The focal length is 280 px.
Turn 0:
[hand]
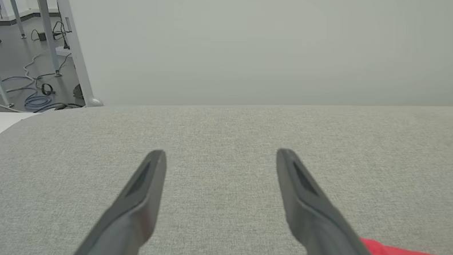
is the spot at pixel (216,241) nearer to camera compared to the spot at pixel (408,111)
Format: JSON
{"result": true}
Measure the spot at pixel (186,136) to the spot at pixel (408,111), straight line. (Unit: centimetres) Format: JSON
{"result_cm": 39.2}
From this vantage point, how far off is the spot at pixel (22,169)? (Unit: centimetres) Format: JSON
{"result_cm": 33.1}
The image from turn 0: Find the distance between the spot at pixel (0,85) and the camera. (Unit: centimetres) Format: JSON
{"result_cm": 118.5}
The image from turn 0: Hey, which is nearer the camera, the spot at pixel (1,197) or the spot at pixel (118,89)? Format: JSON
{"result": "spot at pixel (1,197)"}
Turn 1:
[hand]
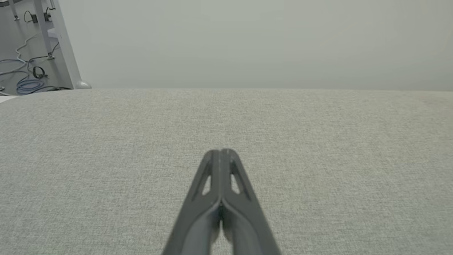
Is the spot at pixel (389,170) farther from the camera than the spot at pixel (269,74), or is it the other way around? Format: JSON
{"result": "spot at pixel (269,74)"}
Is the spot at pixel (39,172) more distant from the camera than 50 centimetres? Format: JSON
{"result": false}
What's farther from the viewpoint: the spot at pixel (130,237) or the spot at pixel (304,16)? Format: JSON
{"result": "spot at pixel (304,16)"}
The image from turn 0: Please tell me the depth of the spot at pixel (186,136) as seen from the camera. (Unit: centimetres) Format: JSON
{"result_cm": 38.8}
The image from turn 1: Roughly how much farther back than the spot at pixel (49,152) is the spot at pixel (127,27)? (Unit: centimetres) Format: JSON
{"result_cm": 32.3}
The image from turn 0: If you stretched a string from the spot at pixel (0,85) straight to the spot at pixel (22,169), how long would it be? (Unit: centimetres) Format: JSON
{"result_cm": 117.0}
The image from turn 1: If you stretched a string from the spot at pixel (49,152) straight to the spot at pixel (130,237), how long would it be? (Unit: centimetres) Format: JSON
{"result_cm": 15.9}
